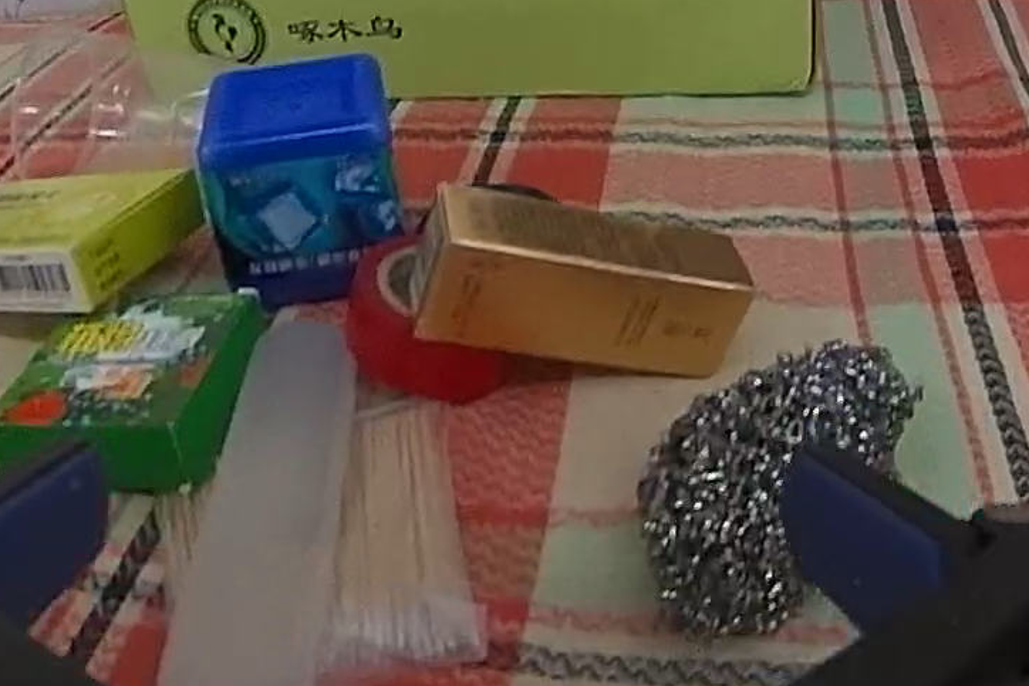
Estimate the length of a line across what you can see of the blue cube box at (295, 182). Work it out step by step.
Real size ≈ 5.4 cm
Endpoints: (202, 196), (394, 169)
Apparent size = √((394 - 202)² + (196 - 169)²) = 194 px
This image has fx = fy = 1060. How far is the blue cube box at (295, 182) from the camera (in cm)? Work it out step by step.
Depth = focal length · real size / apparent size = 1060 · 5.4 / 194 = 29.5 cm
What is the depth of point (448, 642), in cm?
18.8
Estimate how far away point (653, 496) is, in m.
0.195
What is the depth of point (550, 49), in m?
0.392
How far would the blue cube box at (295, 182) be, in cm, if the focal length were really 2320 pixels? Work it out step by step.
Depth = focal length · real size / apparent size = 2320 · 5.4 / 194 = 64.6 cm
